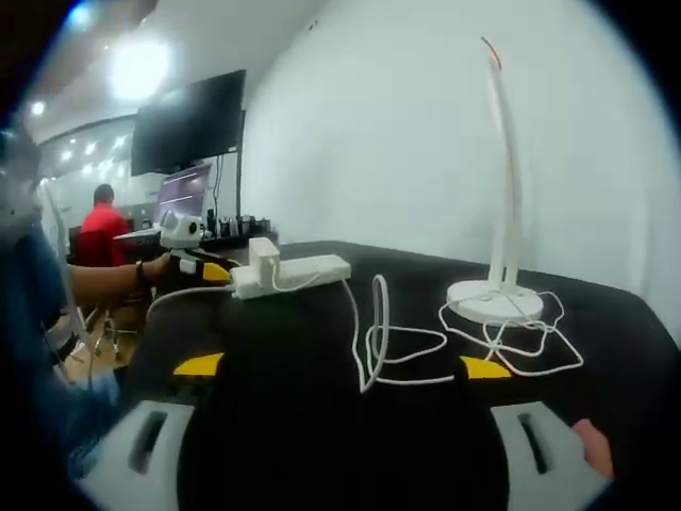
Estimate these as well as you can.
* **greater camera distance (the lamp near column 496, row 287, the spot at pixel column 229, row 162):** The spot at pixel column 229, row 162.
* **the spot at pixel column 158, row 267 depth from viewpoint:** 31 cm.
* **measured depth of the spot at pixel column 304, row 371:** 15 cm.
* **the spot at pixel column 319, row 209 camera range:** 111 cm.
